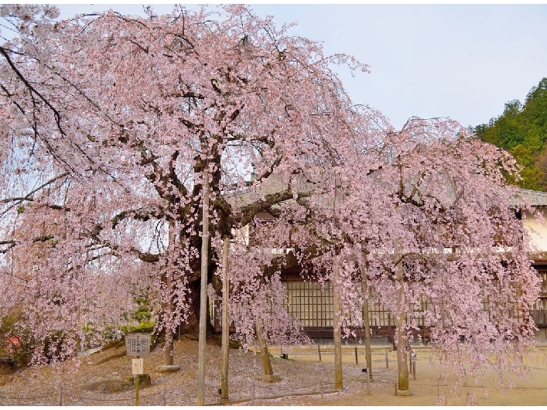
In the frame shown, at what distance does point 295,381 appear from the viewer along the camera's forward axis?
11.3m

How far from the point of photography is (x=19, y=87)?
6216mm

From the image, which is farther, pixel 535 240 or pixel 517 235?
pixel 535 240

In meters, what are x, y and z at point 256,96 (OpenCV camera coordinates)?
(-0.28, -1.81, 9.03)

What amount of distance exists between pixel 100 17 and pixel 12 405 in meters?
6.72

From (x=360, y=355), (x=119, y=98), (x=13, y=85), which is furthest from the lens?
(x=360, y=355)

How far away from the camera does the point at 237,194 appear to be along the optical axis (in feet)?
32.7

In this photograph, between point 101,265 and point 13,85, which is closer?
point 13,85

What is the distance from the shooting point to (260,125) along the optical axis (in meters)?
9.34

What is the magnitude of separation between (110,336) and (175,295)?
4.56m

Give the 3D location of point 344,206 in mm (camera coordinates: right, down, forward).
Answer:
(1190, 19, 9082)

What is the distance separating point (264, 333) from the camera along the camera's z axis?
38.2 feet

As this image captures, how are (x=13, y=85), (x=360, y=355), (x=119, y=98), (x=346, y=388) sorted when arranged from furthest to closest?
1. (x=360, y=355)
2. (x=346, y=388)
3. (x=119, y=98)
4. (x=13, y=85)

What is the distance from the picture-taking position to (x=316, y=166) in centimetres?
960

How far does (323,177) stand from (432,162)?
1.92 metres

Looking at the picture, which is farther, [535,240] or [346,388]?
[535,240]

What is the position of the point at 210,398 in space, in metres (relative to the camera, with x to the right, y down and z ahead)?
(-1.10, 3.36, 9.40)

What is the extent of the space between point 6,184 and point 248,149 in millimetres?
3955

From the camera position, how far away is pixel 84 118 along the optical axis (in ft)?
24.9

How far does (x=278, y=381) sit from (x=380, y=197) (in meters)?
4.45

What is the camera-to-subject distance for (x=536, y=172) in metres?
29.4

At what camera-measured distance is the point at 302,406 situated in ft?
27.4

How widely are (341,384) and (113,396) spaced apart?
4.14 meters
